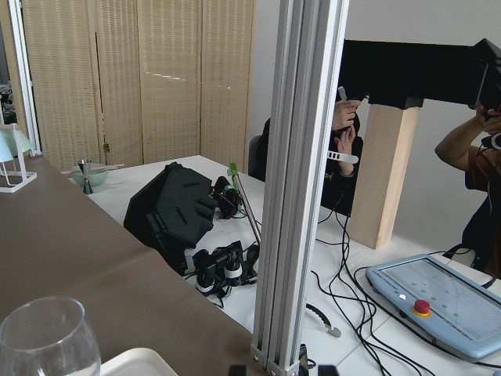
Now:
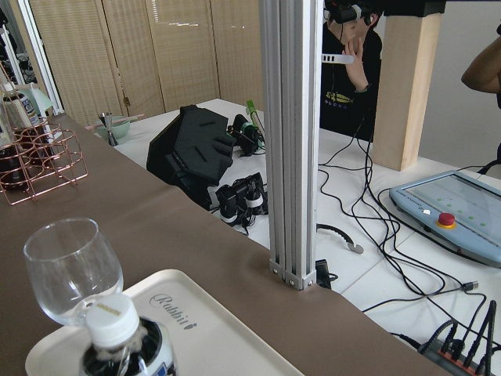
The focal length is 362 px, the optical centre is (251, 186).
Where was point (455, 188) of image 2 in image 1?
[429, 273]
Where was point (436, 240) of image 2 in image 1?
[411, 327]
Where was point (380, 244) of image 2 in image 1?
[357, 328]
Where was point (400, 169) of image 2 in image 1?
[375, 247]
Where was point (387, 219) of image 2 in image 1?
[364, 300]
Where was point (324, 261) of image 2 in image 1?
[303, 346]
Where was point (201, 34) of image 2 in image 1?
[189, 90]
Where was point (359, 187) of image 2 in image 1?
[336, 263]
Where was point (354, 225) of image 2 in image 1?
[331, 304]
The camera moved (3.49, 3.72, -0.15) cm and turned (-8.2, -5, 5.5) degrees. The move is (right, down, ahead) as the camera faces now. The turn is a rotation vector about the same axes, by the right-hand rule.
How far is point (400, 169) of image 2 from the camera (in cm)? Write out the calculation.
Same point in image 1: (375, 247)
Lens distortion: small
With the camera's turn undone = (375, 247) rotated by (8.2, 5, -5.5) degrees = (413, 182)
Parallax in x = 413 - 400 = 13 px
Pixels from centre = 413 - 251 = 162 px
Depth = (focal length × move right - pixels from centre × move ahead) / parallax = (362 × 3.49 - 162 × (-0.15)) / 13 = (1263.38 - (-24.3)) / 13 = 1287.68 / 13 = 99.1 cm
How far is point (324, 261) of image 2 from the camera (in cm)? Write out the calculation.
Same point in image 1: (303, 346)
Lens distortion: small
With the camera's turn undone = (303, 346) rotated by (8.2, 5, -5.5) degrees = (345, 283)
Parallax in y = 283 - 261 = 22 px
Pixels from centre = 283 - 186 = 97 px
Depth = (focal length × move down - pixels from centre × move ahead) / parallax = (362 × 3.72 - 97 × (-0.15)) / 22 = (1346.64 - (-14.55)) / 22 = 1361.19 / 22 = 61.9 cm
